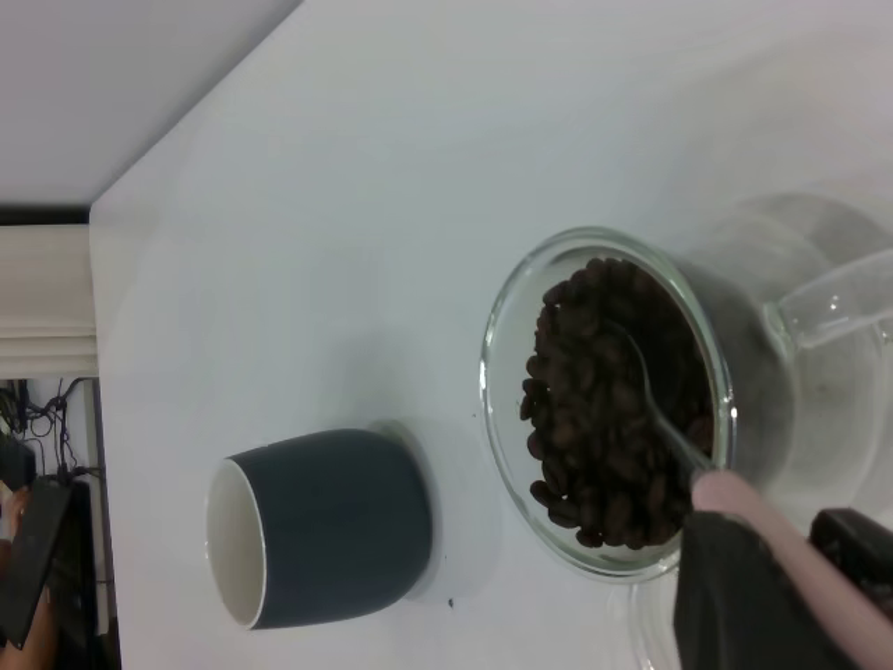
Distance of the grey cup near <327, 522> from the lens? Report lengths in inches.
In this image, the depth of the grey cup near <327, 522> is roughly 15.1 in.
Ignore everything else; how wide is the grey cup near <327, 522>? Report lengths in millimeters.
The estimated width of the grey cup near <327, 522> is 115 mm.
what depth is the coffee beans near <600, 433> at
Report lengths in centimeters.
The coffee beans near <600, 433> appears at a camera distance of 22.4 cm.
